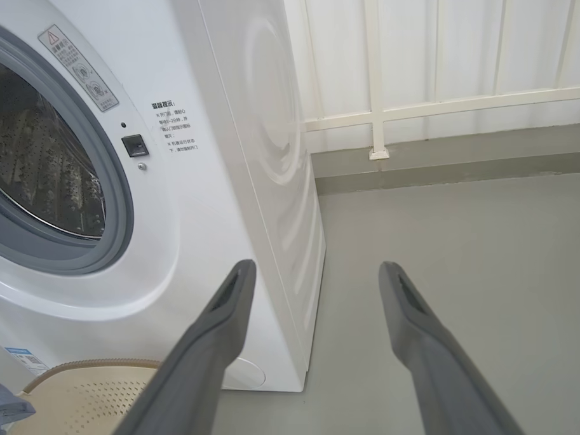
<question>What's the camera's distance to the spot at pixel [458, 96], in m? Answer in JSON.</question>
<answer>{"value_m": 0.909}</answer>
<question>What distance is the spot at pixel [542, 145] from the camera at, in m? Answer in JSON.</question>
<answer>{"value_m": 0.871}</answer>
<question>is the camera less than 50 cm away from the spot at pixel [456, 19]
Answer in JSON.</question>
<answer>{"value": false}</answer>
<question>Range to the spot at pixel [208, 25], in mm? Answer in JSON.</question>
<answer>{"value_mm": 268}</answer>
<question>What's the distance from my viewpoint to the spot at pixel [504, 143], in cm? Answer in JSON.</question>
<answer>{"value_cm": 93.3}</answer>
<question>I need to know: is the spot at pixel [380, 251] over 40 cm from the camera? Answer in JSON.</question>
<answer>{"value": true}</answer>
